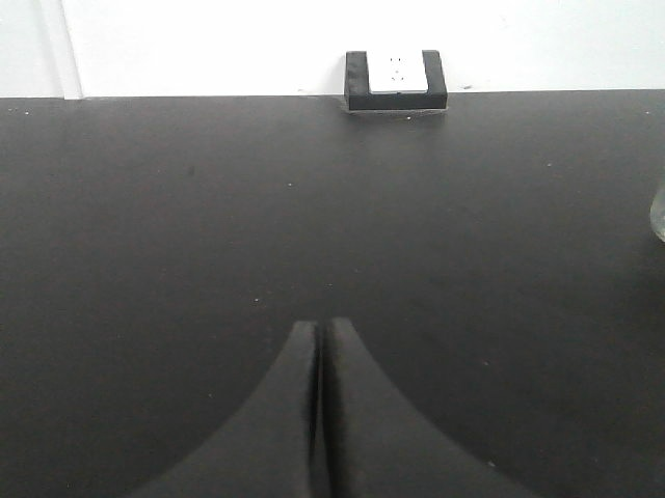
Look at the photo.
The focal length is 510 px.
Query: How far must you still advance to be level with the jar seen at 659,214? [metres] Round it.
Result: Close to 0.29 metres.
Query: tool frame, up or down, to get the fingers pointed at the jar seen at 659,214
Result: It's down.
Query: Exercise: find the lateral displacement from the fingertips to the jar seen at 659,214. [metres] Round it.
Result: 0.29 metres right, roughly.
